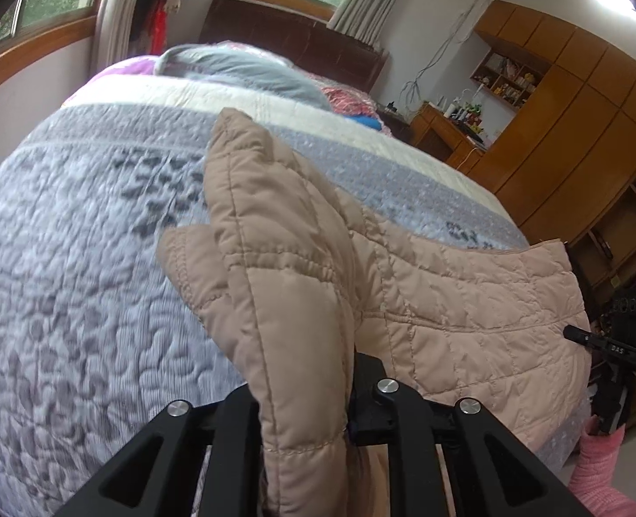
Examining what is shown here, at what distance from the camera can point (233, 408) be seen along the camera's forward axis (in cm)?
6.8

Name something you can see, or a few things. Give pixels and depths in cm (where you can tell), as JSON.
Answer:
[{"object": "tan quilted jacket", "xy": [454, 309]}, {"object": "grey pillow", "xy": [235, 68], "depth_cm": 72.3}]

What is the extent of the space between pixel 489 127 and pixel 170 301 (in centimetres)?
348.0

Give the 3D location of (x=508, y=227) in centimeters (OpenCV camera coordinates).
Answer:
(66.8, -11.2, 76.8)

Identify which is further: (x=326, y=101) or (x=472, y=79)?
(x=472, y=79)

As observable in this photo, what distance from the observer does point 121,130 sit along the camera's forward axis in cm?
30.0

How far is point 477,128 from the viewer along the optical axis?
8.328 feet

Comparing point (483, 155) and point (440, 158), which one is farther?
point (440, 158)

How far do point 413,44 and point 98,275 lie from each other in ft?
10.501

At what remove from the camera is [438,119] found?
242.1 cm

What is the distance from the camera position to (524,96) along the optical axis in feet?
5.761

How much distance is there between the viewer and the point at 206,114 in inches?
16.05

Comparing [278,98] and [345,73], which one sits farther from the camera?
[345,73]

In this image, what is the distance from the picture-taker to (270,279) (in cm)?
8.1

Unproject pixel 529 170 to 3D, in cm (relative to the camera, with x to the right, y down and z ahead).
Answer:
(161.9, -69.1, 150.7)

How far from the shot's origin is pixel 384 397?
74mm

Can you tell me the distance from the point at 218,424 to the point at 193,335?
0.510 ft

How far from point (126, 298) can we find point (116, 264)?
0.124 feet
